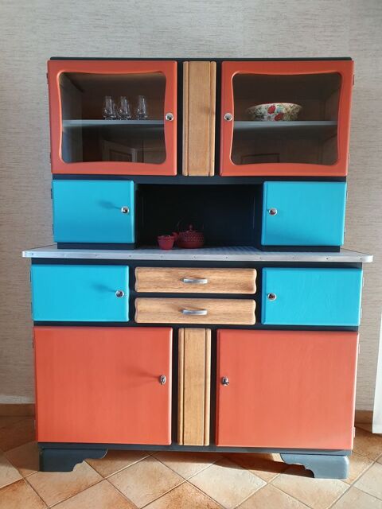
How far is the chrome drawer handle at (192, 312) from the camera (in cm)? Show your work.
Edges: (181, 312), (207, 312)
True size ~ 9.3 cm
Size in the image = 207 - 181 = 26 px
Focal length ~ 380 px
Distance from the camera = focal length * true size / size in the image = 380 * 9.3 / 26 = 135.9 cm
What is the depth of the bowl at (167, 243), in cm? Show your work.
Edges: (157, 241), (175, 241)
True size ~ 7.1 cm
Size in the image = 175 - 157 = 18 px
Distance from the camera = focal length * true size / size in the image = 380 * 7.1 / 18 = 149.9 cm
